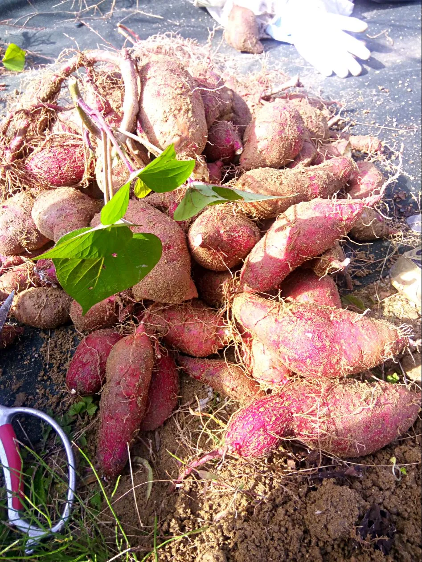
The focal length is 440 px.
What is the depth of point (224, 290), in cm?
58.7
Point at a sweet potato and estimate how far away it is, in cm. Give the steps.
Location: (318, 337)
Edges: (234, 314), (396, 353)
Size in the image = sqrt((396 - 234)**2 + (353 - 314)**2) = 167 px
Real size ~ 20.2 cm
Distance from the camera = focal length * real size / size in the image = 440 * 20.2 / 167 = 53.2 cm
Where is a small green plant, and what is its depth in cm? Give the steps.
Location: (114, 235)
Edges: (74, 298), (173, 146)
Size in the image = sqrt((173 - 74)**2 + (298 - 146)**2) = 181 px
Real size ~ 18.0 cm
Distance from the camera = focal length * real size / size in the image = 440 * 18.0 / 181 = 43.8 cm
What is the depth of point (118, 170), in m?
0.599
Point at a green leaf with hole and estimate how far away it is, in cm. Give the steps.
Location: (211, 198)
Edges: (179, 204), (279, 197)
Size in the image = sqrt((279 - 179)**2 + (204 - 197)**2) = 100 px
Real size ~ 10.5 cm
Distance from the camera = focal length * real size / size in the image = 440 * 10.5 / 100 = 46.2 cm
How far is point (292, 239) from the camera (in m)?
0.540
